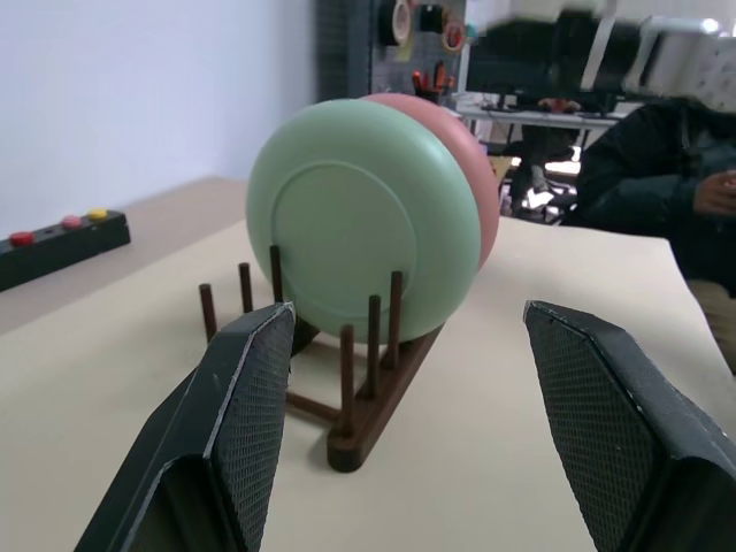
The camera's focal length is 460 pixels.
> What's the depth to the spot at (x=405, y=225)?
The camera is 29.5 cm from the spot at (x=405, y=225).
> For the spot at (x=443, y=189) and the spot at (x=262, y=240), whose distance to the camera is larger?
The spot at (x=262, y=240), it's more distant.
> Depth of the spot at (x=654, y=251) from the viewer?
I'd say 66.3 cm.
